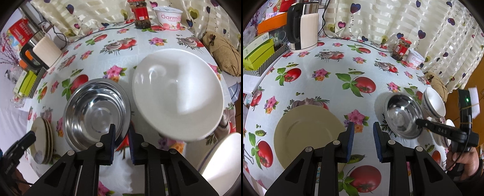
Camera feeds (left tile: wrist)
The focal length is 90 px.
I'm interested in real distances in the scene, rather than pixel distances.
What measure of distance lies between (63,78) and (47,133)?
20.2cm

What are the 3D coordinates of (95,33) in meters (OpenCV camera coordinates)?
(-0.134, -0.375, 0.385)

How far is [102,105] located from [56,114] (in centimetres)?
15.9

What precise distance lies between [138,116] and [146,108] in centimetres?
6.8

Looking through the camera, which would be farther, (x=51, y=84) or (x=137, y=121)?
(x=51, y=84)

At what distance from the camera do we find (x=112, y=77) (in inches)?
7.89

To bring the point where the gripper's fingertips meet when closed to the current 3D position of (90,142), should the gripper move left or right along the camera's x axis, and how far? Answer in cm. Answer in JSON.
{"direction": "left", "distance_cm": 5.5}

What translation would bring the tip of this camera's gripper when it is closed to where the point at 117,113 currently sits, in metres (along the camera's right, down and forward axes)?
(-0.006, -0.018, 0.026)

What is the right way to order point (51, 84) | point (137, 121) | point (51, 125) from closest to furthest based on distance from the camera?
point (137, 121), point (51, 125), point (51, 84)

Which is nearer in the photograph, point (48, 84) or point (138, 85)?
point (138, 85)

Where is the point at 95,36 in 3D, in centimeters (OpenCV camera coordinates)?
(-12.2, -32.1, 35.7)

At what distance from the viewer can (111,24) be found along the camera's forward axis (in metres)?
0.363

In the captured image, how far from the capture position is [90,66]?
248 mm

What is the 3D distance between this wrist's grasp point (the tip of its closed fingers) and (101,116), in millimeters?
53

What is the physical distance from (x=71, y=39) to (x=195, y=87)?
0.643m

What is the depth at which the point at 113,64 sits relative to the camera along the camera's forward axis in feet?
0.716

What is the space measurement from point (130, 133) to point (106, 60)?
204 millimetres

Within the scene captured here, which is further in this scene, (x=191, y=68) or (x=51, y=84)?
(x=51, y=84)

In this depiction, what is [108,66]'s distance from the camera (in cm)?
22.0

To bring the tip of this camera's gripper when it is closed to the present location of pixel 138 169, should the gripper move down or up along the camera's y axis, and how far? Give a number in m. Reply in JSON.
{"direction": "down", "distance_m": 0.067}

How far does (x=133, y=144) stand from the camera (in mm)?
86

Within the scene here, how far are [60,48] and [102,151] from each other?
0.717 metres

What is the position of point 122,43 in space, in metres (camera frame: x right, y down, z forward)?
(0.008, -0.189, 0.252)

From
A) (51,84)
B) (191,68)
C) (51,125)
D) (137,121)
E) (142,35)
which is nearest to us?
(191,68)

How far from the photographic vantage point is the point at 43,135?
168 mm

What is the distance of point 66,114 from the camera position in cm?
15.0

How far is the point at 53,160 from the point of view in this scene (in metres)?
0.164
